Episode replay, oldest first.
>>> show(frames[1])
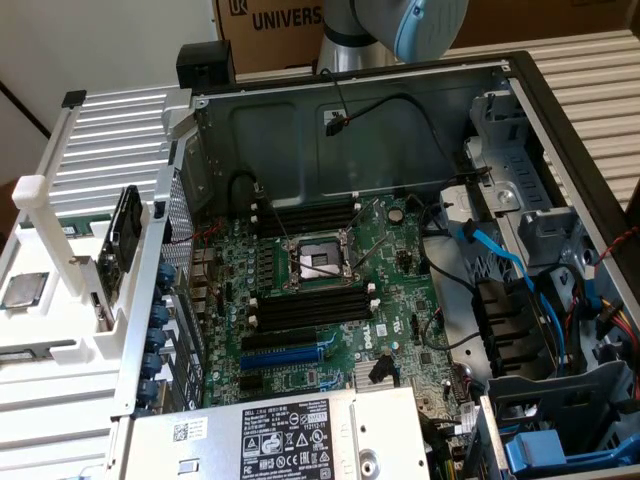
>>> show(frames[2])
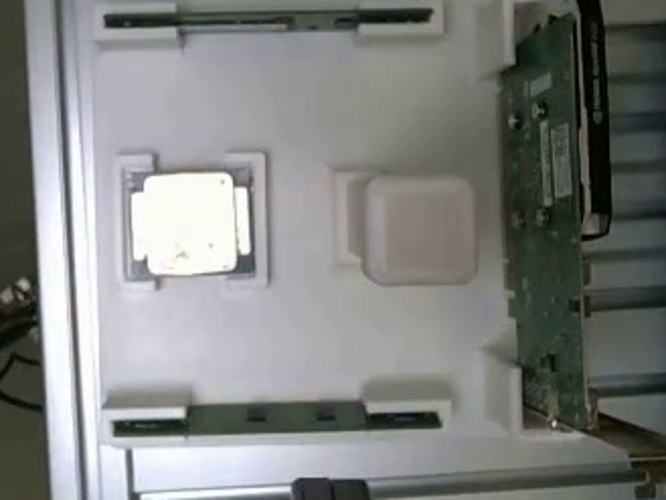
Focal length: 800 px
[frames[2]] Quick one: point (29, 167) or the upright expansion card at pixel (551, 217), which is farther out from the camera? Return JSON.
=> {"estimate": "point (29, 167)"}
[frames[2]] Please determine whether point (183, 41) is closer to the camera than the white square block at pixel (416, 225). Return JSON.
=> {"estimate": false}
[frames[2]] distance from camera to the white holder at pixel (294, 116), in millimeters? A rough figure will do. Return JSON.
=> {"estimate_mm": 345}
